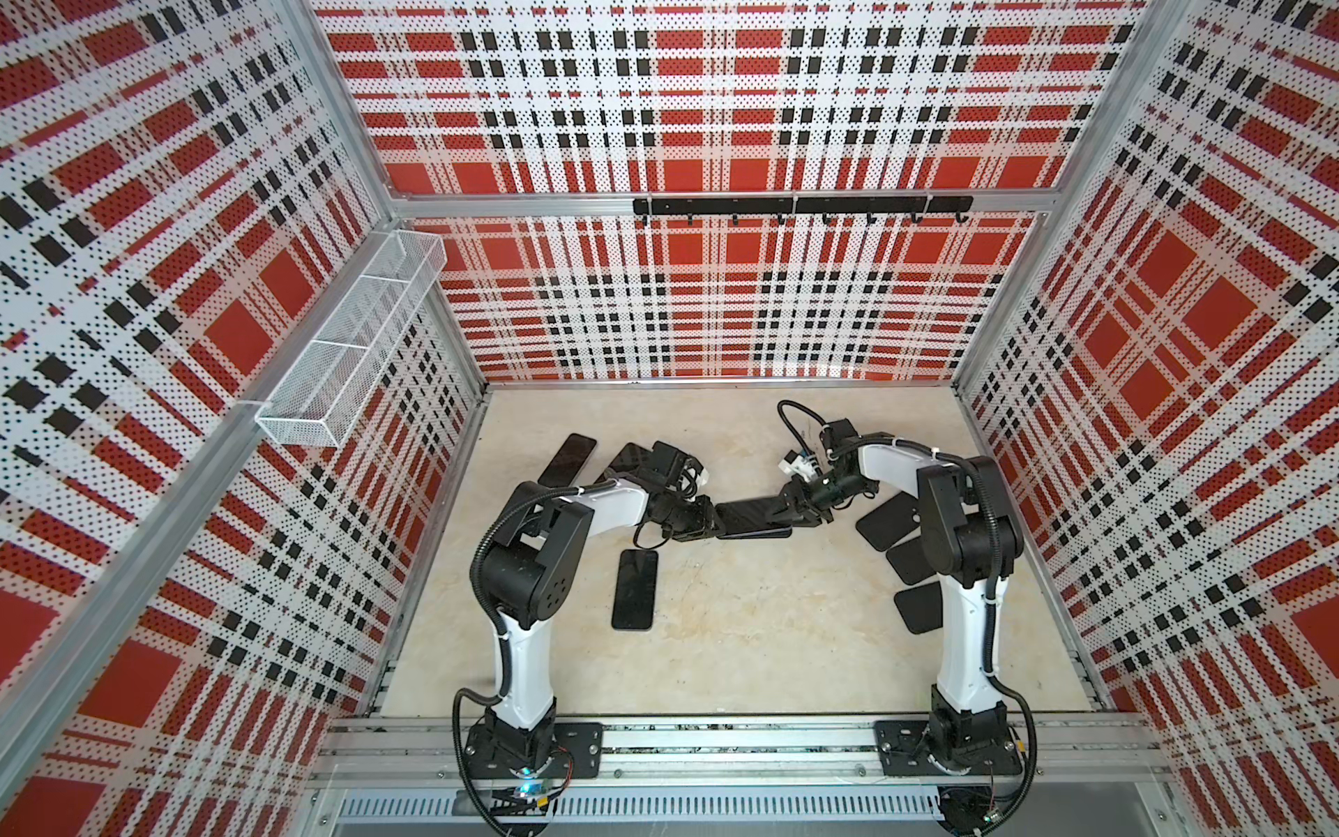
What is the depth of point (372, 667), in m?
0.871
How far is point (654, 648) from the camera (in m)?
0.849
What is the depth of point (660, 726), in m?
0.780
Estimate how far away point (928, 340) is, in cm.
119.3
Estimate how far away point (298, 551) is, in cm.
72.3
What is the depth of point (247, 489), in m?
0.641
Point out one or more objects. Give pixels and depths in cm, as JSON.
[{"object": "black smartphone", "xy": [633, 609], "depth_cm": 88.3}, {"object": "white wire mesh shelf", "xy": [316, 402], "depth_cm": 69.2}, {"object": "aluminium front rail", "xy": [703, 769], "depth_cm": 74.1}]
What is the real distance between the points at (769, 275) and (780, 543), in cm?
54.7
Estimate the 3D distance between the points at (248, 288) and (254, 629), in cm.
43.4
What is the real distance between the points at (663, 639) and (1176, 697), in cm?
74.6
